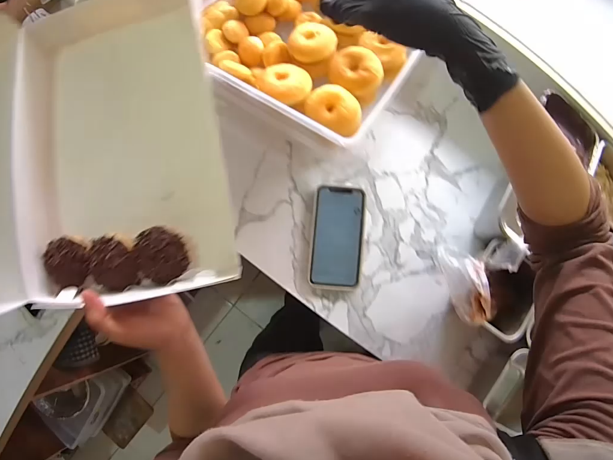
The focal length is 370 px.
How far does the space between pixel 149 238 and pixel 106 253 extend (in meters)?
0.042

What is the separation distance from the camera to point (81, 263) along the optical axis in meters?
0.278

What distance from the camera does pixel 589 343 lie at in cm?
19.9

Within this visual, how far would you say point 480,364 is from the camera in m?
0.541

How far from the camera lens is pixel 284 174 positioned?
22.09 inches

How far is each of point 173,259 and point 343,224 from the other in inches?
11.70

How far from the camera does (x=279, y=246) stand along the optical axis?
547mm

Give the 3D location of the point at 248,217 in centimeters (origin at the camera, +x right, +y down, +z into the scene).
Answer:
(-8.8, -1.9, 55.6)

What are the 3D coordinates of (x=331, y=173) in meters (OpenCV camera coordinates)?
(0.038, -0.085, 0.561)

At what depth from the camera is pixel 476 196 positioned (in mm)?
565

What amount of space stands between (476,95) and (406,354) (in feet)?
1.378

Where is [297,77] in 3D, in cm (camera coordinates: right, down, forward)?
(-1.0, -20.0, 45.9)

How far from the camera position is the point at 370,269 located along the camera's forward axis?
0.546 metres

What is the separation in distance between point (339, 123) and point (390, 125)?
165 millimetres

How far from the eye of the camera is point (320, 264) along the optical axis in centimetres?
53.6

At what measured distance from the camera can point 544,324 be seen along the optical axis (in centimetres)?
24.4
